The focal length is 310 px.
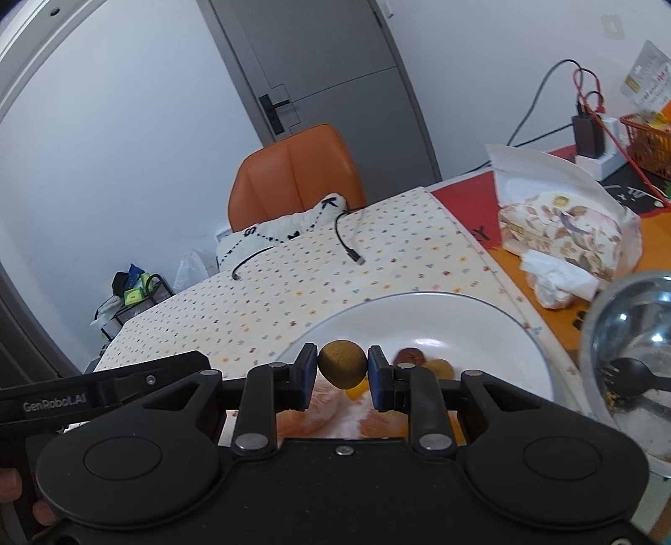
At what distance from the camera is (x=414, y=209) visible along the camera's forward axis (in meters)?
0.479

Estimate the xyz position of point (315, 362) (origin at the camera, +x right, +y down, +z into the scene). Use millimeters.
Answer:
(-12, 36, 128)

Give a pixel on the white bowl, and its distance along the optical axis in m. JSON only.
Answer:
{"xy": [524, 336], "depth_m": 0.173}

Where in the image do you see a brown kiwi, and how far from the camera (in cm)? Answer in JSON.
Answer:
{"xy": [342, 364], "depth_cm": 12.9}

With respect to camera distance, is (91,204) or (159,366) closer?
(159,366)

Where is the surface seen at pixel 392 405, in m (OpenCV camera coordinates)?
(0.015, 0.042, 0.095)

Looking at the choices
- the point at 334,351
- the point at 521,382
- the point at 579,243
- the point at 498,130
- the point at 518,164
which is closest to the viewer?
the point at 334,351

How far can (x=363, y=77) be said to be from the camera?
4.742ft

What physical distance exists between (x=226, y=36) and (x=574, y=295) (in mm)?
1845

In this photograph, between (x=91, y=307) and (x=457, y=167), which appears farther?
(x=91, y=307)

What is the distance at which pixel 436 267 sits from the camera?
0.334m

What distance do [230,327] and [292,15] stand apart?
1.681 meters

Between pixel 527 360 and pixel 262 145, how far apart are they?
1687 millimetres

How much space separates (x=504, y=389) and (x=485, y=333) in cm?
13.3

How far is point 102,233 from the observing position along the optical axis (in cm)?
162.8

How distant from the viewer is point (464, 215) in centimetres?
41.0

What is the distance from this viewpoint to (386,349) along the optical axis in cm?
24.9

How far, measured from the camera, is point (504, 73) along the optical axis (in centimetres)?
72.3

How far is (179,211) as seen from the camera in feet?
5.479
